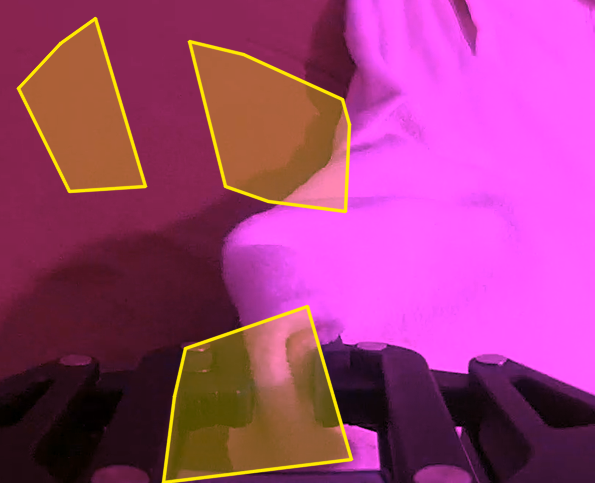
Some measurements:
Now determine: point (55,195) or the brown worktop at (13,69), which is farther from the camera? The brown worktop at (13,69)
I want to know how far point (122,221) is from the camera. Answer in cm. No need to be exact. Approximately 23 cm
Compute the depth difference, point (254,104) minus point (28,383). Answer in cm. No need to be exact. Approximately 21 cm
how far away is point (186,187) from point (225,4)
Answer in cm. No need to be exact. Approximately 18 cm
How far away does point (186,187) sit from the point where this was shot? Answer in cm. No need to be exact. Approximately 25 cm
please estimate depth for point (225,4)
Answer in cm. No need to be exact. Approximately 36 cm
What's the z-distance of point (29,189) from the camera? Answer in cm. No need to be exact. Approximately 23 cm
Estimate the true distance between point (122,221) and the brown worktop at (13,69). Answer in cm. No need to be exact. Approximately 13 cm
